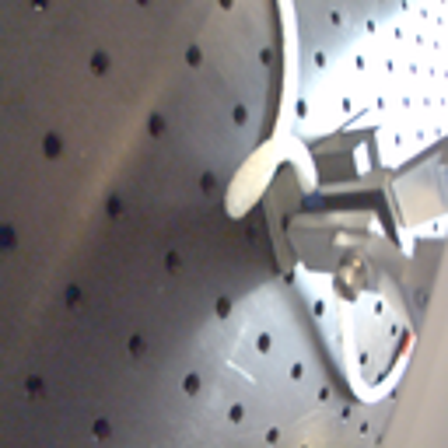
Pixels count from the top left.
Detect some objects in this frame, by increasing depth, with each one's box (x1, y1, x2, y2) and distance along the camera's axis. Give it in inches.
1. white cable: [224, 0, 318, 220], 4.5 in
2. white plastic hook: [224, 136, 318, 220], 4.5 in
3. white cable: [336, 298, 416, 402], 6.7 in

